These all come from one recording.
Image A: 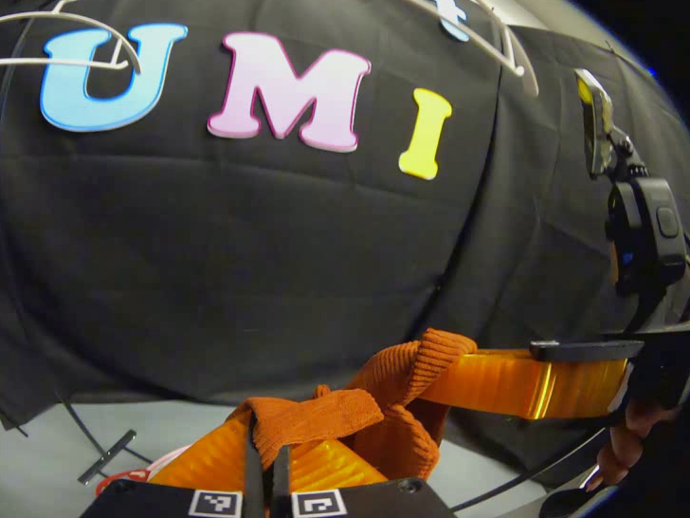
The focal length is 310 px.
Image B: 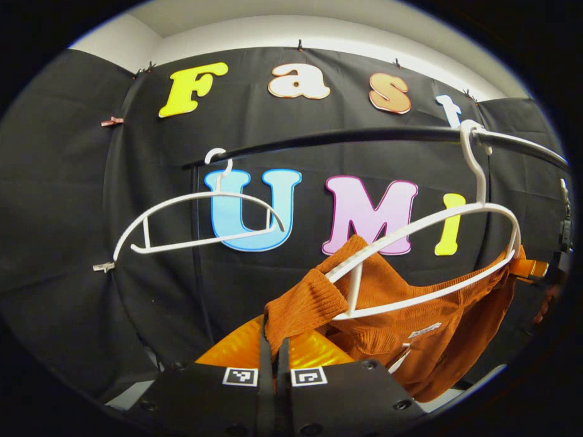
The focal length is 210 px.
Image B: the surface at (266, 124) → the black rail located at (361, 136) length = 0.565 meters.
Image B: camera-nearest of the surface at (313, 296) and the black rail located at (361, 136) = The surface at (313, 296).
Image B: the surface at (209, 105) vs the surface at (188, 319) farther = The surface at (188, 319).
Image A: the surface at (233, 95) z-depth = 0.492 meters.
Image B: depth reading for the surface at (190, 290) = 0.715 meters.
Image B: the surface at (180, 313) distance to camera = 0.724 meters.
